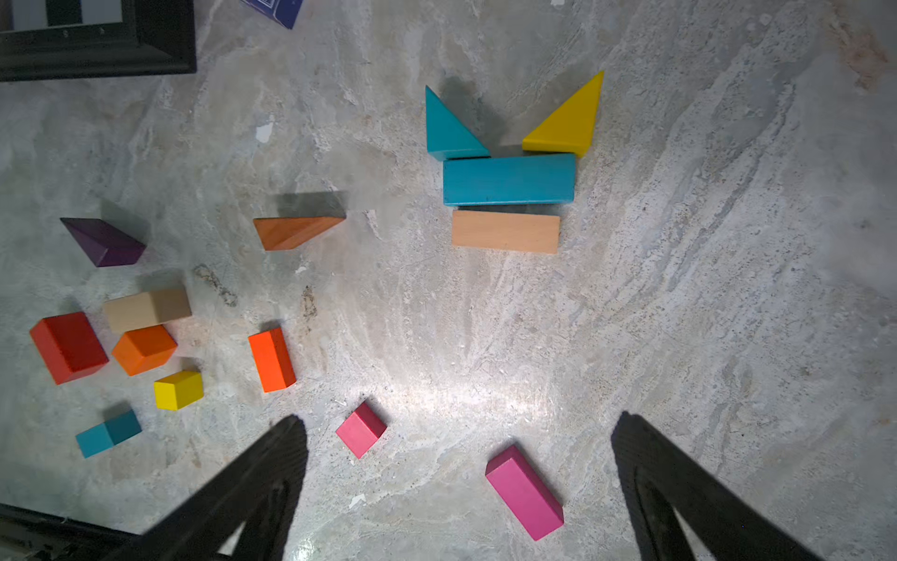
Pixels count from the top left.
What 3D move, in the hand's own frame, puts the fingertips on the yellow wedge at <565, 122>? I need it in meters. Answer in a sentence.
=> The move is 0.068 meters right, 0.080 meters up and 0.160 meters forward.
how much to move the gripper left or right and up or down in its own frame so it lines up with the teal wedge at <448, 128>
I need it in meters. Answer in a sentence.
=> To center the teal wedge at <448, 128> on the tool axis, the gripper moves 0.007 meters left and 0.076 meters up.
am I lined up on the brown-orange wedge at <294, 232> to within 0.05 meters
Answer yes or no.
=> no
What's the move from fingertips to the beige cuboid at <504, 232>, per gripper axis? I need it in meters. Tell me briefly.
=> 0.032 meters right, 0.015 meters up and 0.149 meters forward, gripper frame.
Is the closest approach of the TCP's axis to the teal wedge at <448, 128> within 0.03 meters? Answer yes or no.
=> no
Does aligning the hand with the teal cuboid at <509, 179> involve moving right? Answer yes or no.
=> yes
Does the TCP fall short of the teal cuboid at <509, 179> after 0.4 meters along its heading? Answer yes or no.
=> no
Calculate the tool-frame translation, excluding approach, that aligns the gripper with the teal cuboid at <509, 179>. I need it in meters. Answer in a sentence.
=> The alignment correction needed for the teal cuboid at <509, 179> in the tool frame is 0.034 meters right and 0.047 meters up.
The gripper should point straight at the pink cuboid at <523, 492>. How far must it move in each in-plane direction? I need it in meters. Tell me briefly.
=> Roughly 0.050 meters right and 0.153 meters down.
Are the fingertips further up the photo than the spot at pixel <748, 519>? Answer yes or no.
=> Yes.
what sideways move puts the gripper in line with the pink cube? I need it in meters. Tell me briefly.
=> About 0.080 meters left.
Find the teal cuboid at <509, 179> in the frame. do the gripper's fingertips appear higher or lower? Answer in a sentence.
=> The gripper's fingertips are lower in the frame.
